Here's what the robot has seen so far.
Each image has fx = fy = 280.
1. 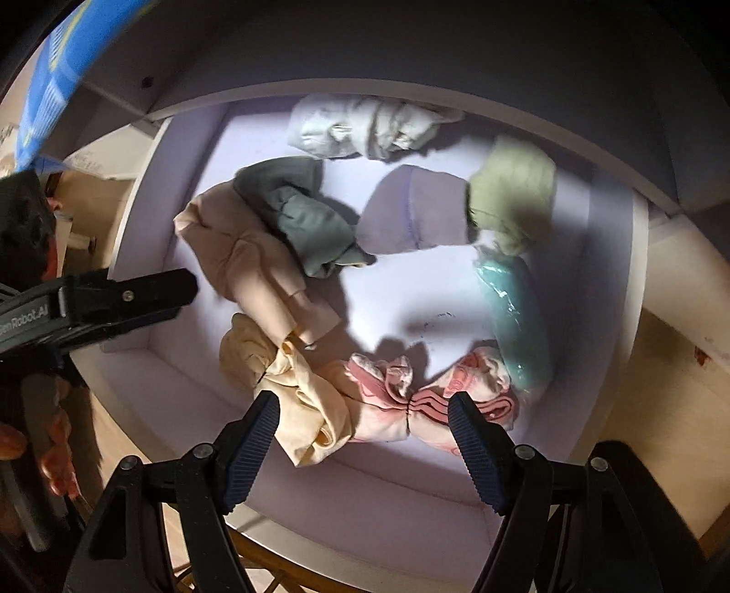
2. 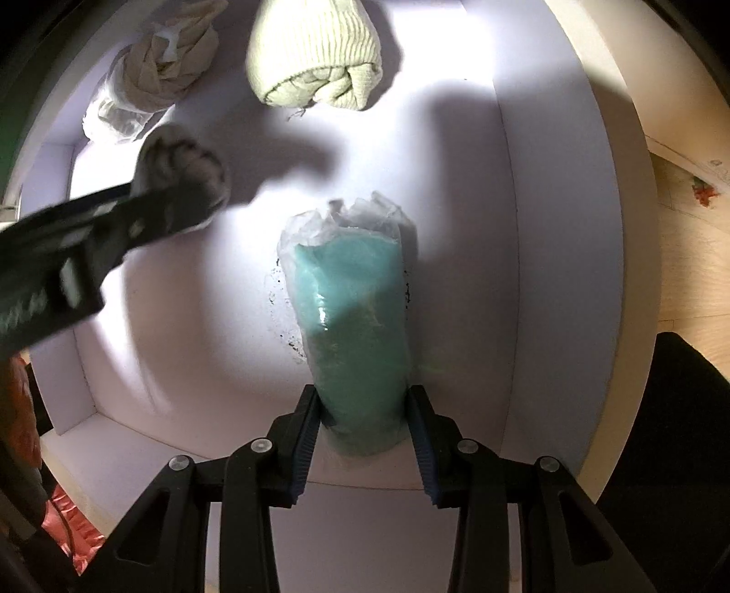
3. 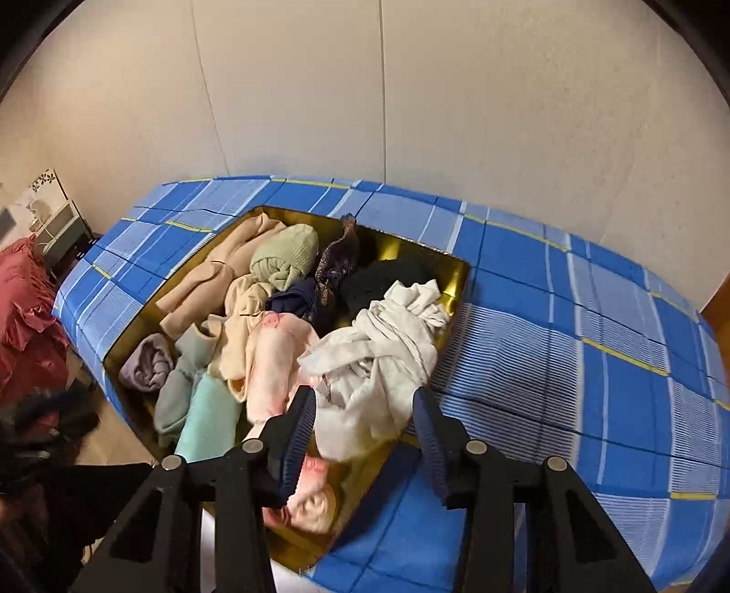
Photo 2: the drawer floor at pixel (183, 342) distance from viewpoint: 14 centimetres
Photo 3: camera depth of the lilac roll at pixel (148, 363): 21 centimetres
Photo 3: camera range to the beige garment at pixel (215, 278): 26 centimetres
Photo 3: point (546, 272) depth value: 31 centimetres
